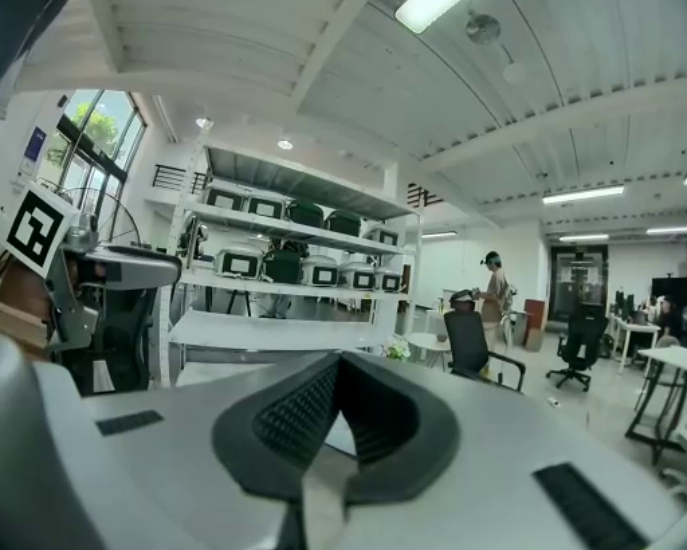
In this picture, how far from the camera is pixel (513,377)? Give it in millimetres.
2055 millimetres
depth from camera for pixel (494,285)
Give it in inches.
91.0 inches
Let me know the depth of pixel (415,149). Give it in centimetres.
227.4 centimetres
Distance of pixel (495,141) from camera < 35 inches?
No
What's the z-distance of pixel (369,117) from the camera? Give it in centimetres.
180.6 centimetres
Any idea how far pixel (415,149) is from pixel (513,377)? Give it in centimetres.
325.7 centimetres
